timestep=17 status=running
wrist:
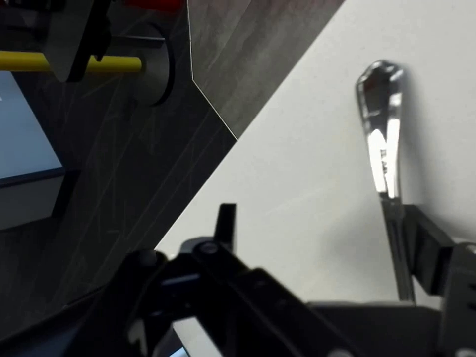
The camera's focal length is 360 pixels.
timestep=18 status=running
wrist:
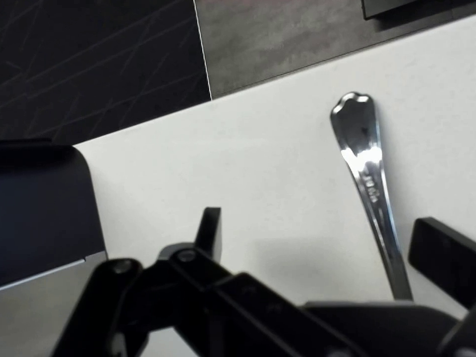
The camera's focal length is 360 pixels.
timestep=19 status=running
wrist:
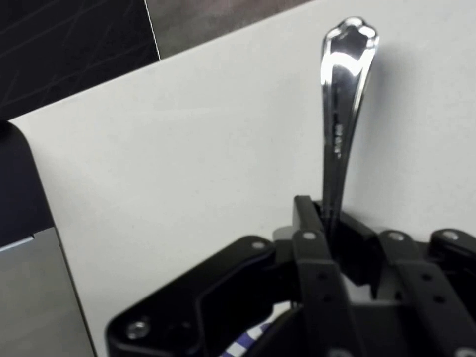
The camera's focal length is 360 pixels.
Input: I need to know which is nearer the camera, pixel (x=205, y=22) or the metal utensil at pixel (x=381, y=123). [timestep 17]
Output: The metal utensil at pixel (x=381, y=123).
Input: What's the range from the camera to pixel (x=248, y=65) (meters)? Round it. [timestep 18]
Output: 1.2 m.
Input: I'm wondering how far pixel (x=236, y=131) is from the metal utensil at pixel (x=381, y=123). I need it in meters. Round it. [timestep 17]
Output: 1.3 m.
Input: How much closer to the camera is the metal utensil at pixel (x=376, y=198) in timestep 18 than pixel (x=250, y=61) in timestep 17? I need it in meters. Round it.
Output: 1.2 m.
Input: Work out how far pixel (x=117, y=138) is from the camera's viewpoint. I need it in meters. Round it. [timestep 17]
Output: 2.1 m.
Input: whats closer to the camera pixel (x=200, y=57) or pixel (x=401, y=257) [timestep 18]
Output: Pixel (x=401, y=257).
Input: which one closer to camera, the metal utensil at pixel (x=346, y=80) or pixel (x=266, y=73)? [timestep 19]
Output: The metal utensil at pixel (x=346, y=80).
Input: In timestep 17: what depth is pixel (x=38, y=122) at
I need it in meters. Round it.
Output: 2.6 m.
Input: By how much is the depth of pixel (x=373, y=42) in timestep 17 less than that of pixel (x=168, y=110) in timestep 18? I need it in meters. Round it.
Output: 1.3 m.
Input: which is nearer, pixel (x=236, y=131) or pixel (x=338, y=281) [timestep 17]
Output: Pixel (x=338, y=281).
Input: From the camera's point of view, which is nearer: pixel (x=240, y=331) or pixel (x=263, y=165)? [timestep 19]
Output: Pixel (x=240, y=331).
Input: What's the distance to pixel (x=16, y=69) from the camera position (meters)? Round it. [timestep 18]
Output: 2.0 m.
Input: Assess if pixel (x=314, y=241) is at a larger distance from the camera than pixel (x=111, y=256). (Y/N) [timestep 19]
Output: N.
